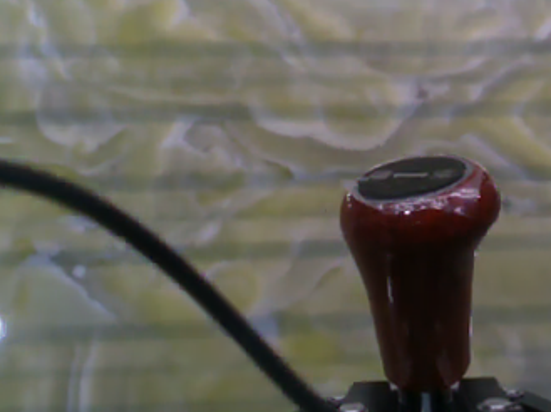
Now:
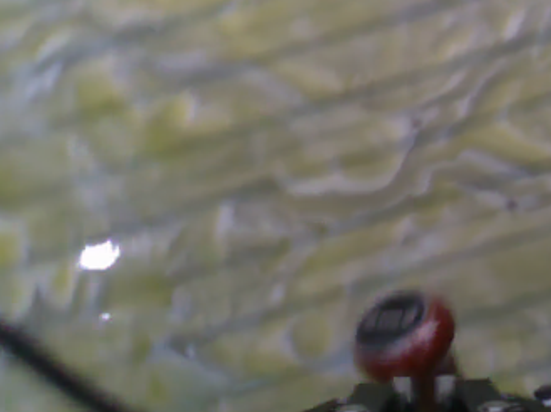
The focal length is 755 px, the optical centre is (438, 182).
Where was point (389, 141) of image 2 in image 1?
[387, 103]
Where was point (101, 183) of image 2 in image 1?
[46, 61]
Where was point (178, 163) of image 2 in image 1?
[143, 63]
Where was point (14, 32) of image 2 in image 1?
out of view
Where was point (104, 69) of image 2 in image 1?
out of view
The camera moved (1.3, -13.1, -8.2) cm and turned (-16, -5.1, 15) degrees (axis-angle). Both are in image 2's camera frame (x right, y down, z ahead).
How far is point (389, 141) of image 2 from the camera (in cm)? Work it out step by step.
Same point in image 1: (387, 103)
Lens distortion: small
Without the rotation = (387, 103) rotated by (16, 5.1, -15) degrees = (404, -111)
Parallax in y = -111 − 141 = -252 px
Pixels from centre = -111 − 182 = -293 px
Depth = (focal length × move down − pixels from centre × move ahead) ÷ parallax = (755 × (-13.1) − (-293) × (-8.2)) ÷ (-252) = (-9890.5 − 2402.6) ÷ (-252) = -12293.1 ÷ (-252) = 48.8 cm
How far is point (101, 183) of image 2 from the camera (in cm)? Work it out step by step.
Same point in image 1: (46, 61)
Lens distortion: small
Without the rotation = (46, 61) rotated by (16, 5.1, -15) degrees = (59, -54)
Parallax in y = -54 − 183 = -237 px
Pixels from centre = -54 − 182 = -236 px
Depth = (focal length × move down − pixels from centre × move ahead) ÷ parallax = (755 × (-13.1) − (-236) × (-8.2)) ÷ (-237) = (-9890.5 − 1935.2) ÷ (-237) = -11825.7 ÷ (-237) = 49.9 cm
